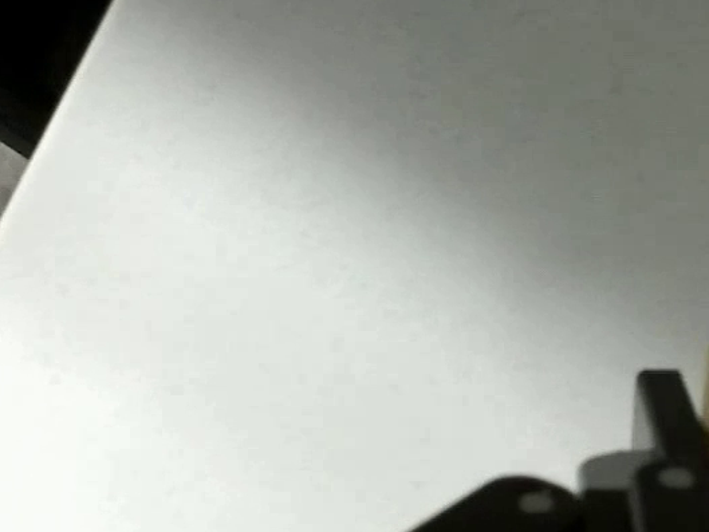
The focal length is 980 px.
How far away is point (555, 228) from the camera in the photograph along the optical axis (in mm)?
209

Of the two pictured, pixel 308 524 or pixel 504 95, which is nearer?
pixel 504 95

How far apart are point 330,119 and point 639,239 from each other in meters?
0.07

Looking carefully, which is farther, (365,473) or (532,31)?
(365,473)

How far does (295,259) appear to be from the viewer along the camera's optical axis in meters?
0.22

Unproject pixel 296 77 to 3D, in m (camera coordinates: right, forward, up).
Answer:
(-0.011, 0.218, 0.040)

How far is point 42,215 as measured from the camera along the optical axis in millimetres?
236

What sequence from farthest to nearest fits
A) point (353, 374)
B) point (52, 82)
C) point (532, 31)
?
point (52, 82) > point (353, 374) > point (532, 31)

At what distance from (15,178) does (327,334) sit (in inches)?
41.23

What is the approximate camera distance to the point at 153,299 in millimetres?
233

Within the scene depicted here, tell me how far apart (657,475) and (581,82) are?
0.10 metres

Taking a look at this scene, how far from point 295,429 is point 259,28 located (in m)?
0.09

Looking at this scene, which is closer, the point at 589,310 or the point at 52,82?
the point at 589,310

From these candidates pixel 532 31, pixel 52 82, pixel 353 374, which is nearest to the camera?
pixel 532 31

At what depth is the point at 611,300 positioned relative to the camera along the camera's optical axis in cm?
20.8

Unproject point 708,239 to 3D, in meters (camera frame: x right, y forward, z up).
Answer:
(0.075, 0.201, 0.006)

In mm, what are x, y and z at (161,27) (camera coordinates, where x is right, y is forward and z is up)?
(-40, 223, 50)

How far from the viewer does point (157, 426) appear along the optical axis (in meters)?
0.24

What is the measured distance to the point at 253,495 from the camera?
0.23 metres

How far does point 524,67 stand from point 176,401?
0.11 meters

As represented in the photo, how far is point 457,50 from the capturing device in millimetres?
208

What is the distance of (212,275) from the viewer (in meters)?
0.23

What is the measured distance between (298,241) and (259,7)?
1.96 inches
